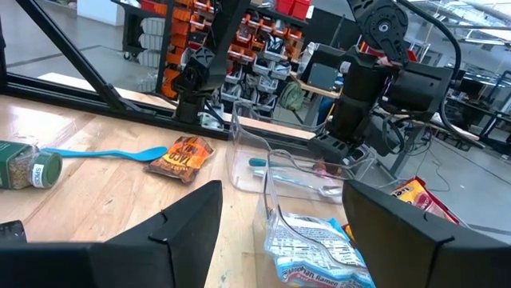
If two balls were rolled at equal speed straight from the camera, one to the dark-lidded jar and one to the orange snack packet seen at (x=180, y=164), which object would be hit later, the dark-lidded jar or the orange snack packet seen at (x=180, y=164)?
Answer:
the orange snack packet
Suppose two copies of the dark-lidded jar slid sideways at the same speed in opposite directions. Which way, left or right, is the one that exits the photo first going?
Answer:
left
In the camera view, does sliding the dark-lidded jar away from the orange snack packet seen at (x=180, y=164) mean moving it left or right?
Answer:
left
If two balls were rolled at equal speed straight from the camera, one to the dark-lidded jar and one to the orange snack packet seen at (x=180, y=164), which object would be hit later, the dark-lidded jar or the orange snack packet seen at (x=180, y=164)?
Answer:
the orange snack packet
